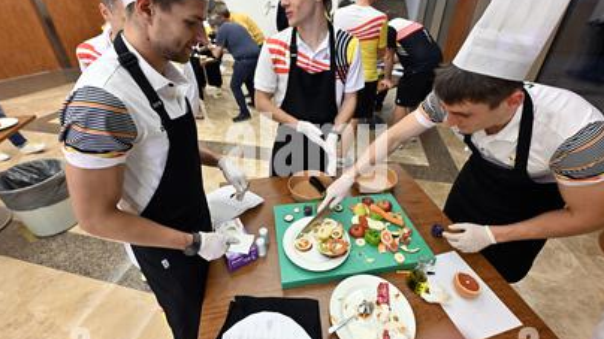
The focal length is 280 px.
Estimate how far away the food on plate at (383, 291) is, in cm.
88.5
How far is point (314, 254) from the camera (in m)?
1.00
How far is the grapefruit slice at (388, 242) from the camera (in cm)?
106.0
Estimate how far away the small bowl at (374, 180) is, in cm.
141.4
